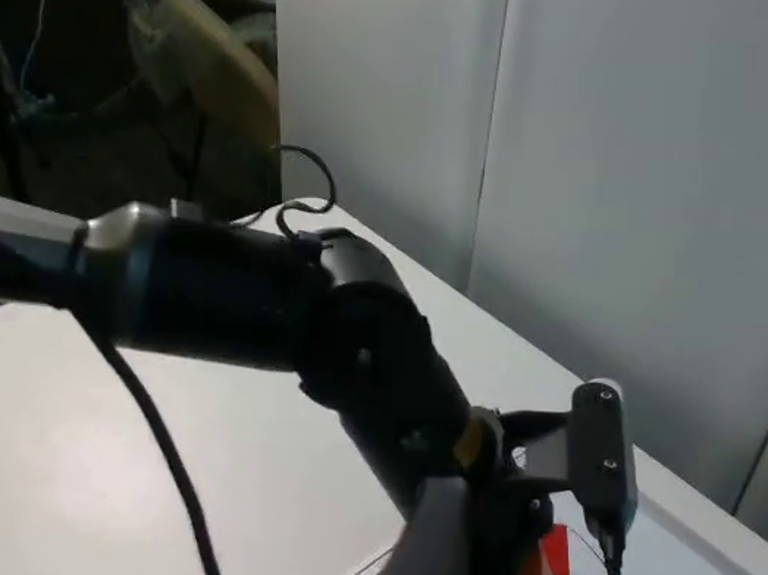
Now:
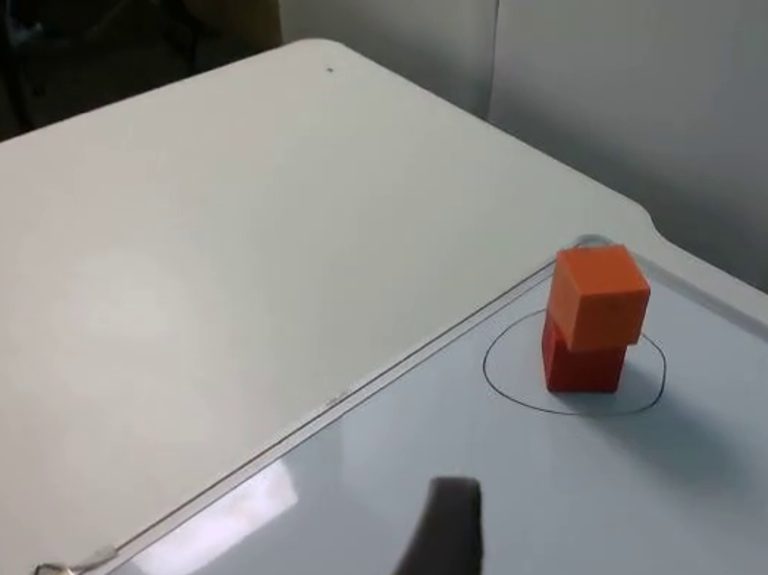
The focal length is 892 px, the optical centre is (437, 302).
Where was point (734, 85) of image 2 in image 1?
[688, 310]
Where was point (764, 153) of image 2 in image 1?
[714, 372]
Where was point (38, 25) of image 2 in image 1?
[50, 97]
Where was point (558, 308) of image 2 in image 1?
hidden
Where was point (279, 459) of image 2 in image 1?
out of view
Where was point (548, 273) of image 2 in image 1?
hidden
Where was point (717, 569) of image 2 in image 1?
out of view
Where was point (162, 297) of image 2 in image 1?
[146, 489]
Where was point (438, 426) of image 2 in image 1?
out of view
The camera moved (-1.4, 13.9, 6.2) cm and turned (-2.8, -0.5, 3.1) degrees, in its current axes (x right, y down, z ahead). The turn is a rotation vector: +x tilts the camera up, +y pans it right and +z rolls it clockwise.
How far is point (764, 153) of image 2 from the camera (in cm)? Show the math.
Same point in image 1: (714, 372)
Lens distortion: small
Without the rotation = (714, 372) rotated by (2.8, 0.5, -3.1) degrees = (724, 313)
Disparity in y = 313 - 153 = 160 px
Pixels from centre = 313 - 302 = 11 px
Depth = (focal length * move down - pixels from centre * move ahead) / disparity = (892 * 13.9 - 11 * 6.2) / 160 = (12398.8 - 68.2) / 160 = 12330.6 / 160 = 77.1 cm
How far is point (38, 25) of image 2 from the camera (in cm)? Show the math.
Same point in image 1: (50, 97)
Lens distortion: small
Without the rotation = (50, 97) rotated by (2.8, 0.5, -3.1) degrees = (43, 73)
Disparity in y = 73 - 25 = 48 px
Pixels from centre = 73 - 302 = -229 px
Depth = (focal length * move down - pixels from centre * move ahead) / disparity = (892 * 13.9 - (-229) * 6.2) / 48 = (12398.8 - (-1419.8)) / 48 = 13818.6 / 48 = 287.9 cm
